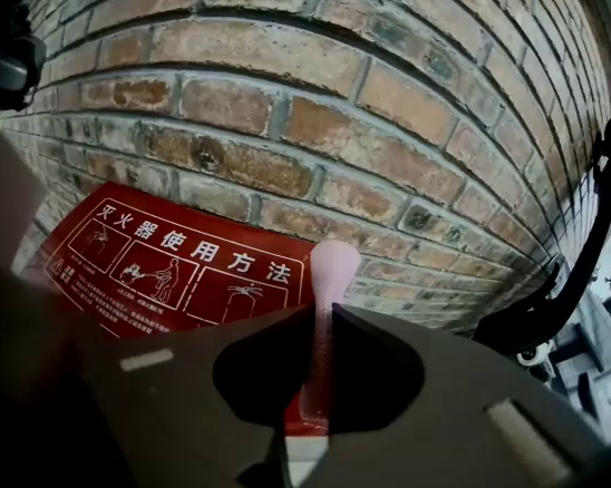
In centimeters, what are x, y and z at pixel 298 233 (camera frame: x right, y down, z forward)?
(-1.0, -1.5, 23.6)

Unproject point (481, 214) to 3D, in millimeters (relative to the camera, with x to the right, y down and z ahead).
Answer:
(288, -41, 189)

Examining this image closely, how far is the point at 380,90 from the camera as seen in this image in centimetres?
11.2

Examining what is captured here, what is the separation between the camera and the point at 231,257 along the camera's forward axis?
6.64 inches

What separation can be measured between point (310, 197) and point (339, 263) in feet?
0.349

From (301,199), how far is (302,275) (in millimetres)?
90

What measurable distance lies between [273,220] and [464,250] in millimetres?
351

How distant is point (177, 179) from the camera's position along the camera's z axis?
19.0 centimetres

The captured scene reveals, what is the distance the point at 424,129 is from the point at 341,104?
0.095 meters

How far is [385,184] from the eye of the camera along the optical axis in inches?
6.97

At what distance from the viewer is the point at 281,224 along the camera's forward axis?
0.745ft

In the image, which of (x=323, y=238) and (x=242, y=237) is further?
(x=323, y=238)

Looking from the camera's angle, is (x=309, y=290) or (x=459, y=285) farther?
(x=459, y=285)

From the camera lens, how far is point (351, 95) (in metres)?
0.119

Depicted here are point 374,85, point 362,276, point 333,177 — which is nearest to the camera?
point 374,85

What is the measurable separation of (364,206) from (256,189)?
13.5cm

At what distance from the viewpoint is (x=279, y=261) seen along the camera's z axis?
184mm

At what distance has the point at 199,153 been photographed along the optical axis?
166 mm

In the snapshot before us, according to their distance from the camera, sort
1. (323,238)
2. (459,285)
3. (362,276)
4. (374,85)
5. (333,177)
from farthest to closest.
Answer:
(459,285) → (362,276) → (323,238) → (333,177) → (374,85)

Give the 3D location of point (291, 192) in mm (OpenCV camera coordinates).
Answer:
(-17, -61, 194)

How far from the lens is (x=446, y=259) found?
260 mm

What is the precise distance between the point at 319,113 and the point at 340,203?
10.5cm

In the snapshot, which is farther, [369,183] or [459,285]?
[459,285]
